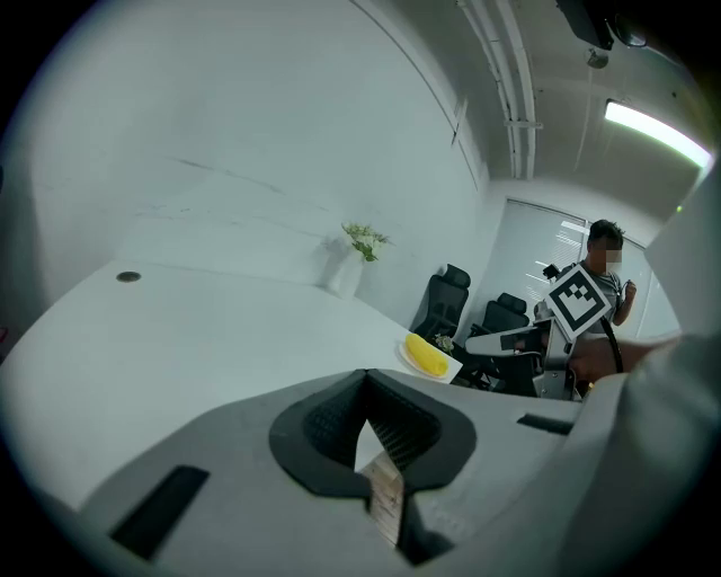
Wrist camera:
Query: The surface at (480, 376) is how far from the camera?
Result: 1509 millimeters or so.
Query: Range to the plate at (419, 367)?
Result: About 380 millimeters.
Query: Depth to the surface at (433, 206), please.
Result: Depth: 1155 millimeters.
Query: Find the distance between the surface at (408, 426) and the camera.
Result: 66 millimeters.
